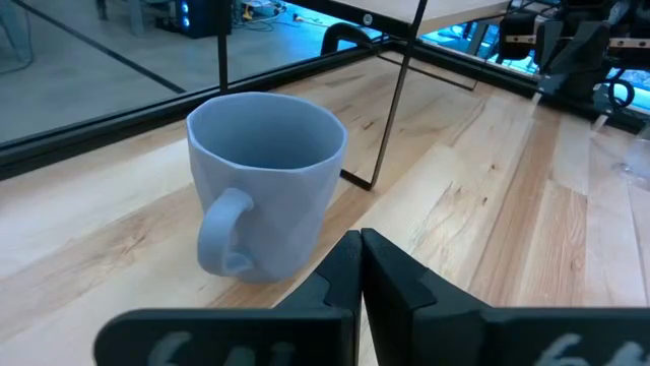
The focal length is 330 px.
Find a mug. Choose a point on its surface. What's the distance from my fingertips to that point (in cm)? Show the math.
Where the fingertips would meet: at (358, 244), depth ~ 11.0 cm
Mug: at (267, 140), depth ~ 22.3 cm
Forward = object depth - fingertip depth = 22.3 - 11.0 = 11.3 cm
Right of the fingertips ~ -5.1 cm
Down from the fingertips ~ -5.0 cm
Distance = sqrt(forward**2 + right**2 + down**2) = sqrt(11.3**2 + (-5.1)**2 + (-5.0)**2) = 13.4 cm
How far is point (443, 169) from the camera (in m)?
0.367
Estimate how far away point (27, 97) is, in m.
1.897
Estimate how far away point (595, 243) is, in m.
0.306
